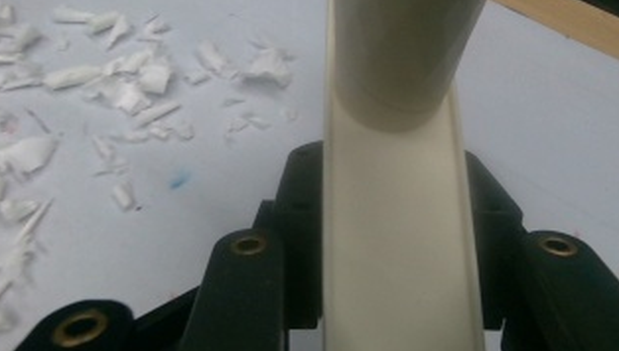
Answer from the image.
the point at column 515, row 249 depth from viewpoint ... 7.1 centimeters
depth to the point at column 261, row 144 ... 23.6 centimeters
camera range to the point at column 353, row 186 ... 8.3 centimeters
